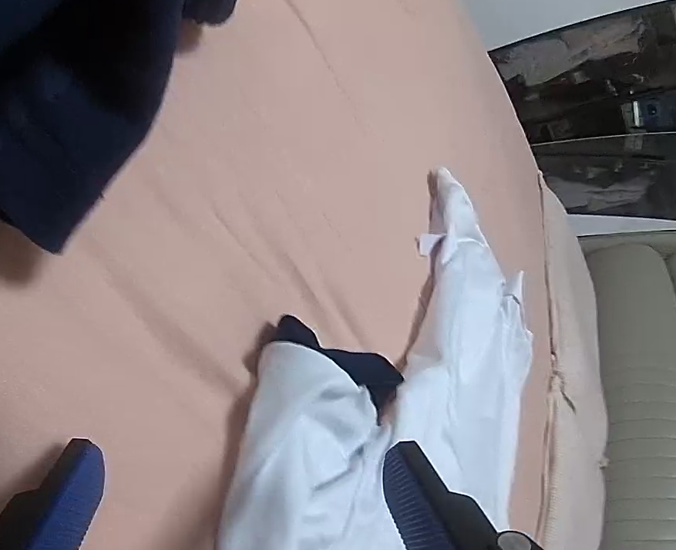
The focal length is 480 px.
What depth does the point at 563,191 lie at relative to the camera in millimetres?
2123

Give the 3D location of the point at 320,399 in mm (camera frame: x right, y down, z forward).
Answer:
(-6, 44, 166)

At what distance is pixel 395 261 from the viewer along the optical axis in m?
0.292

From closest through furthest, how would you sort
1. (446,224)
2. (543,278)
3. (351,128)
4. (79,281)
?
(79,281), (351,128), (446,224), (543,278)

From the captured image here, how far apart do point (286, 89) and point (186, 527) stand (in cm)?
20.3

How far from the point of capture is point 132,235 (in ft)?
0.453

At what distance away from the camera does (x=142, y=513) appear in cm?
11.9

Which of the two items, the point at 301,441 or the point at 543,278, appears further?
the point at 543,278

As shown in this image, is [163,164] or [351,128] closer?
[163,164]

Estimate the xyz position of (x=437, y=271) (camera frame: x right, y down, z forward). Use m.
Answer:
(0.068, -0.003, 0.327)

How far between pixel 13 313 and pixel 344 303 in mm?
156

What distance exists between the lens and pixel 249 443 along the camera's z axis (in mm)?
153

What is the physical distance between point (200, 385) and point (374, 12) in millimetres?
386

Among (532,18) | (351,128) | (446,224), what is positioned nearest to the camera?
(351,128)

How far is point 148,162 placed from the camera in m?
0.149

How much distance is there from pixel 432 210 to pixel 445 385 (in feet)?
0.514

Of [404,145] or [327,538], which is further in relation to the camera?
[404,145]

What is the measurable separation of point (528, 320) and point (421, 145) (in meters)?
0.371

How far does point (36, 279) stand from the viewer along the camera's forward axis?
10.8cm

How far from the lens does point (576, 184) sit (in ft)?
6.798

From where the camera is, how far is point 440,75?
535 mm

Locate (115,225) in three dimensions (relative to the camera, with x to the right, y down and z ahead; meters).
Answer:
(-0.066, -0.016, 0.133)

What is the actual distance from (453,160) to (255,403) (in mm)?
381
